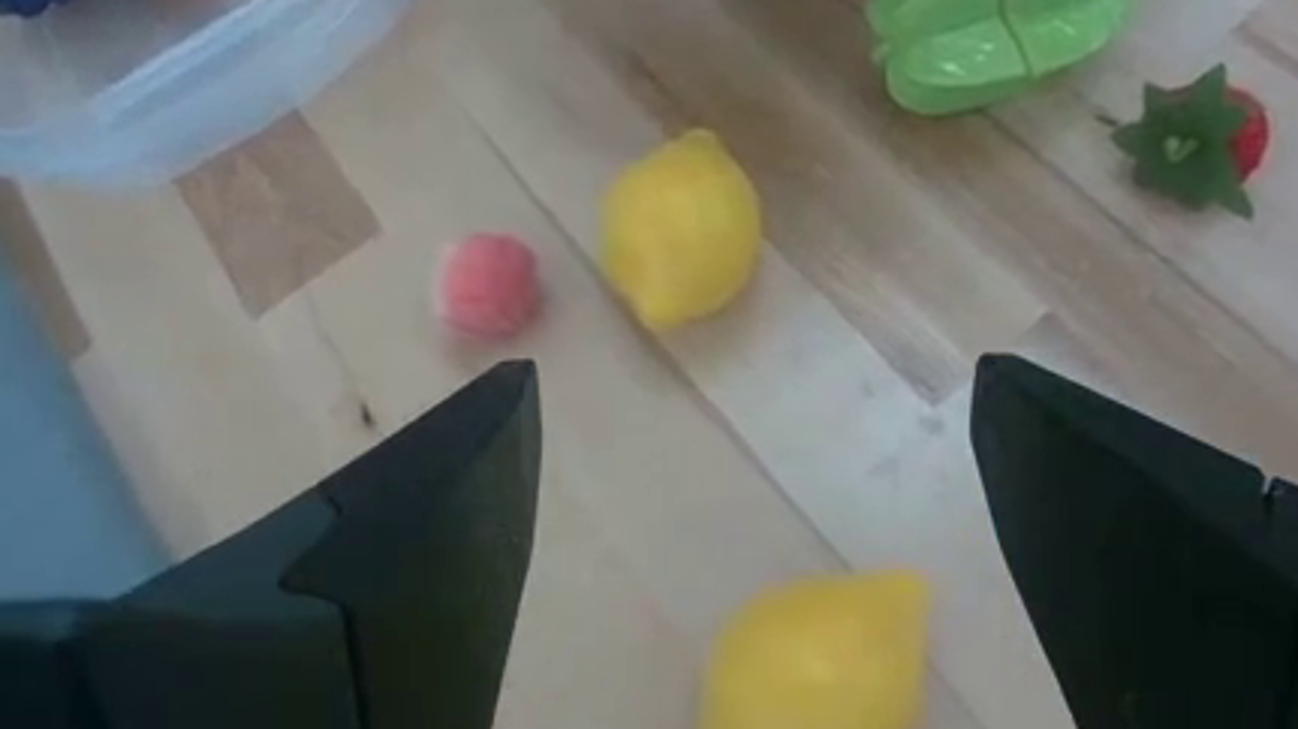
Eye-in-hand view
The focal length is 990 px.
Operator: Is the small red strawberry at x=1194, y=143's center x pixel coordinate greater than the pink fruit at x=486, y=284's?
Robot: yes
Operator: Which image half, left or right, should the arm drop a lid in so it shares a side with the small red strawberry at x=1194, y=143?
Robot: right
